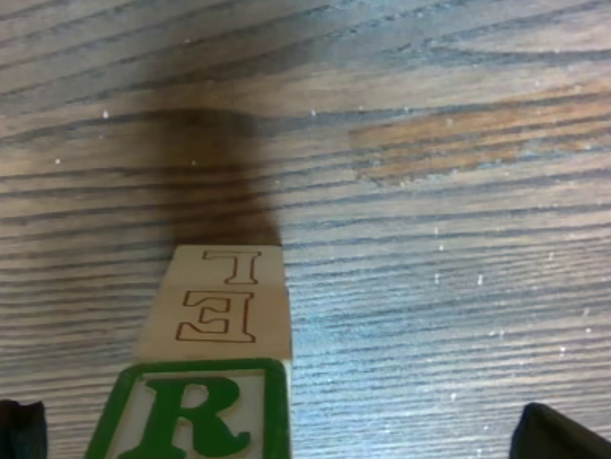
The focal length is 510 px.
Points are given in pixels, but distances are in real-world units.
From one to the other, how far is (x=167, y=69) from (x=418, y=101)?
65 mm

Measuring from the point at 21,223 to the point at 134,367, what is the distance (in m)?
0.08

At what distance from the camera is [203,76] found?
131 millimetres

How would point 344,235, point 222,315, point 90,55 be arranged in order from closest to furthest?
1. point 222,315
2. point 90,55
3. point 344,235

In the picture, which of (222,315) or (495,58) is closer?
(222,315)

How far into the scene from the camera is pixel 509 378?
0.17 meters

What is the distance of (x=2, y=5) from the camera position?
122 millimetres

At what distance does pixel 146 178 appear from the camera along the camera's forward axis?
0.14 m

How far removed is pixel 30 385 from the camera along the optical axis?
161 millimetres

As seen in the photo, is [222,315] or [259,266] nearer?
[222,315]

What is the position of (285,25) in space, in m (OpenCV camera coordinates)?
(-0.005, -0.050, 0.128)

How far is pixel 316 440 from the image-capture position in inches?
6.89

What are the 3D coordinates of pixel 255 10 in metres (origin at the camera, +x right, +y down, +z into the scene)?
(-0.013, -0.054, 0.127)

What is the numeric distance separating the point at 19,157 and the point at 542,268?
0.502ft

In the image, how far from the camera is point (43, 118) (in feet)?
0.43

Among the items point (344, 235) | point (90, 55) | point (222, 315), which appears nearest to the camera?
point (222, 315)

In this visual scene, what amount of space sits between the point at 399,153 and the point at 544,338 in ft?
0.25

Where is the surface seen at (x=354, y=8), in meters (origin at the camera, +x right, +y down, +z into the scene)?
(0.012, -0.054, 0.128)

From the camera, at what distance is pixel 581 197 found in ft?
0.49

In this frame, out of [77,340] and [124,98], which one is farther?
[77,340]

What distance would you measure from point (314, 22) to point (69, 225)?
0.286 ft

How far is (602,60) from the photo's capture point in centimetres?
13.7

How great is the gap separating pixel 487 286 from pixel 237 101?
9.1cm
